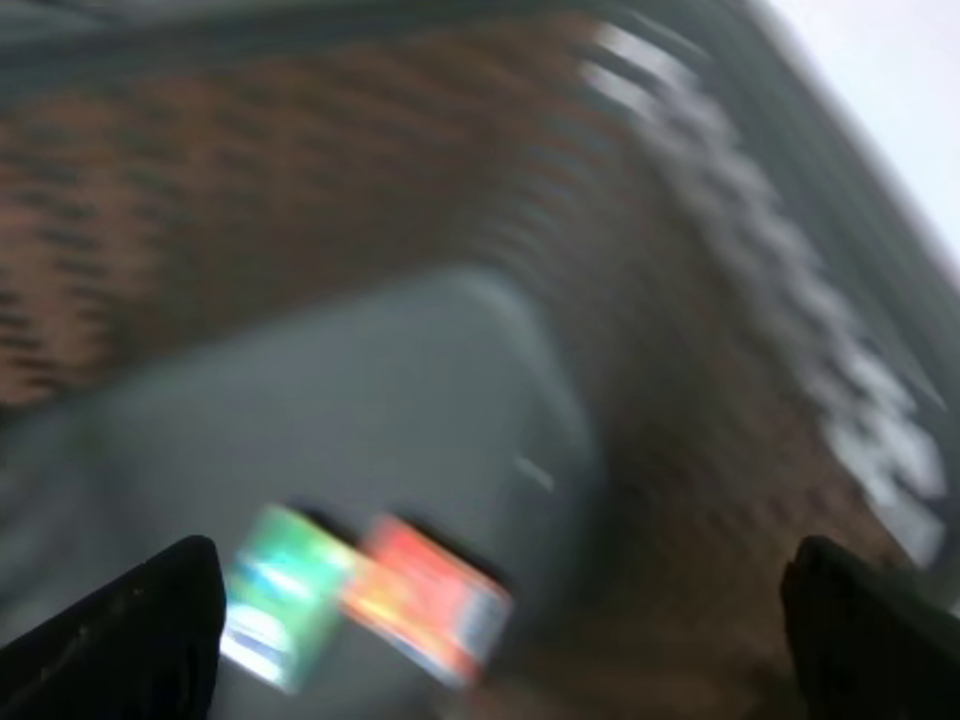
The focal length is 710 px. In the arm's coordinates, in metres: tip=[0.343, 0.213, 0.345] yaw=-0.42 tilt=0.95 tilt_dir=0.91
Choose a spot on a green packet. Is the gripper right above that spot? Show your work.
Green packet: at (292, 566)
Spot straight below the gripper: (296, 645)
Gap right in the image ≈ -0.007 m
Gap up in the image ≈ 0.040 m
Image right, in the arm's axes = (cos(yaw), sin(yaw)) = (cos(-0.42), sin(-0.42)) = (0.913, -0.408)
Image up, in the arm's axes = (-sin(yaw), cos(yaw)) = (0.408, 0.913)
Move = gap right × image right + gap up × image up = -0.007 × (0.913, -0.408) + 0.040 × (0.408, 0.913) = (0.010, 0.039) m
Target = tip + move = (0.343, 0.213) + (0.010, 0.039) = (0.353, 0.252) m
Length of the move = √(0.010² + 0.039²) = 0.040 m
Lined up (within 0.02 m)? 0.040 ≥ 0.02, so no
